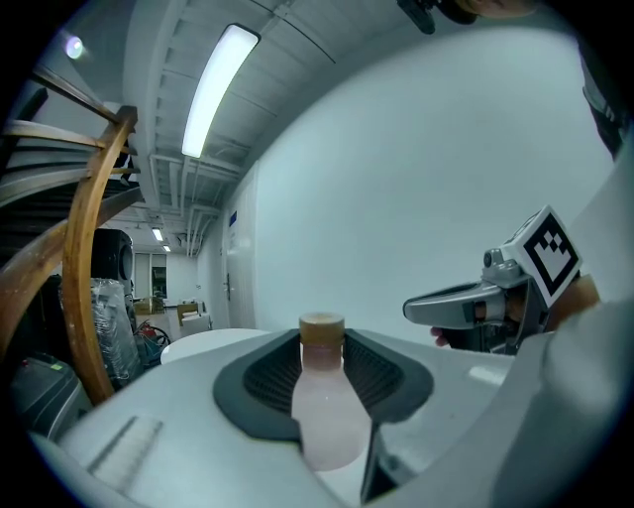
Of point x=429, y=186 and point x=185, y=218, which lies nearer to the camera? Point x=429, y=186 sits closer.
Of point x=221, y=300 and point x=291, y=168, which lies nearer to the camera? Point x=291, y=168 sits closer.
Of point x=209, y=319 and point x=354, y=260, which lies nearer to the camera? Point x=354, y=260 sits closer.
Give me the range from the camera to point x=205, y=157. Roughly 108.1 centimetres from the viewpoint.
